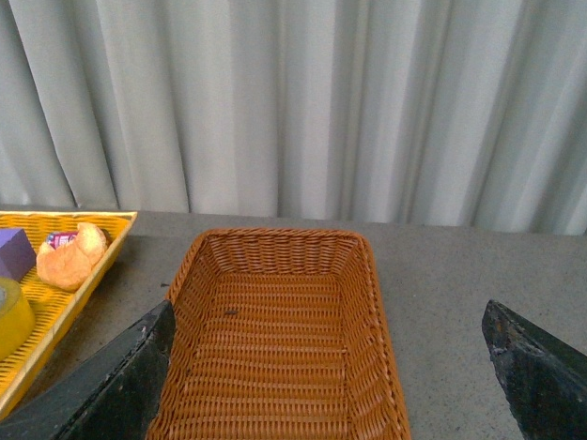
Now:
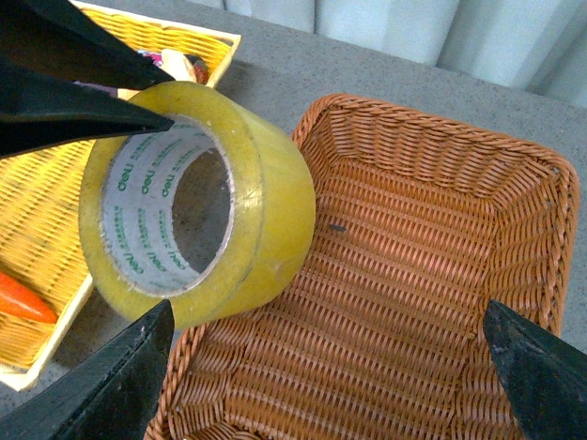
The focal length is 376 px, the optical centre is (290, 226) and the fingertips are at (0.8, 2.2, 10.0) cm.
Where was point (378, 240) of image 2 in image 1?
[262, 312]
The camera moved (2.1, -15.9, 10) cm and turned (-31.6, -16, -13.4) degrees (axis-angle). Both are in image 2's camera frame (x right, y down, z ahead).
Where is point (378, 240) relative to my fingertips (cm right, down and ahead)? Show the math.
Same point in image 1: (262, 312)
Lens distortion: small
With the camera's turn undone = (262, 312) rotated by (31.6, 16, 13.4) degrees = (376, 103)
Parallax in y = 103 - 240 = -137 px
Pixels from centre = 103 - 226 = -123 px
Depth = (focal length * move down - pixels from centre * move ahead) / parallax = (376 * (-15.9) - (-123) * 10) / (-137) = (-5978.4 - (-1230)) / (-137) = -4748.4 / (-137) = 34.7 cm
Right of the camera = (x - centre x) * depth / focal length = (378 - 290) * 34.7 / 376 = 8.1 cm
Down from the camera = (y - centre y) * depth / focal length = (240 - 226) * 34.7 / 376 = 1.3 cm
From the fingertips = (right, down, depth) - fingertips = (8.1, 1.3, 34.7) - (0.8, 2.2, 10.0) = (7.3, -0.9, 24.7) cm
Would the fingertips close on that exact spot? no
